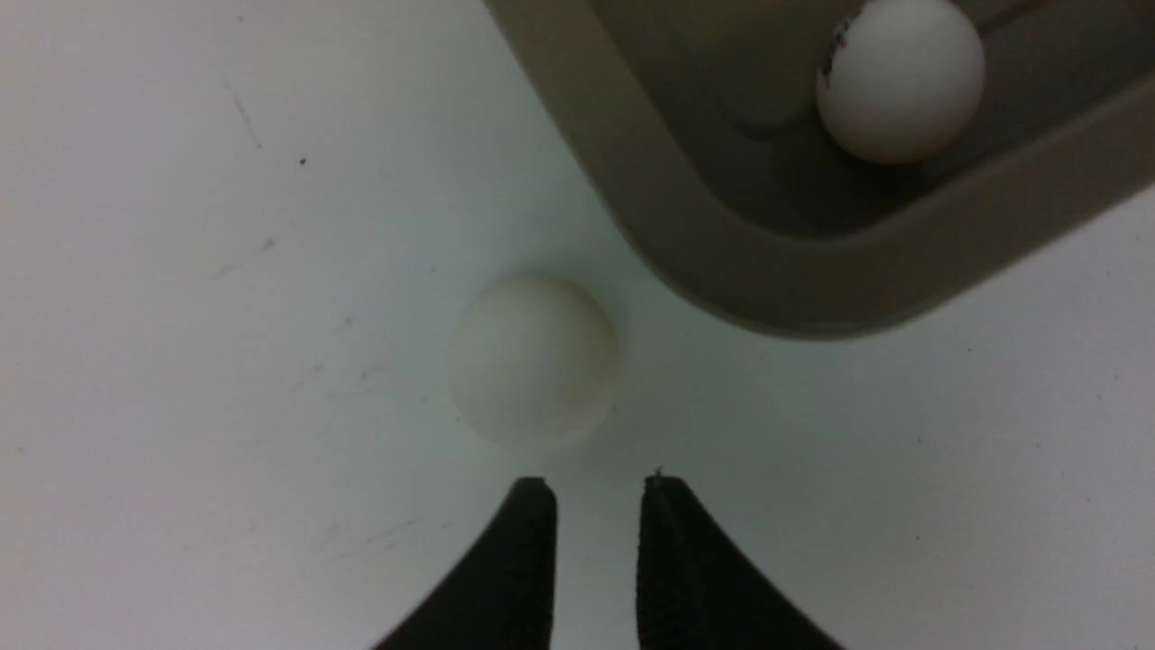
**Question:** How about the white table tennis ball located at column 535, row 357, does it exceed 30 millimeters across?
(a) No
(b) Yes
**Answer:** b

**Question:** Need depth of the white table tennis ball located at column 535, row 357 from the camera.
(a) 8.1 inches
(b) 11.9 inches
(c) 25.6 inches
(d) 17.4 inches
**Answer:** a

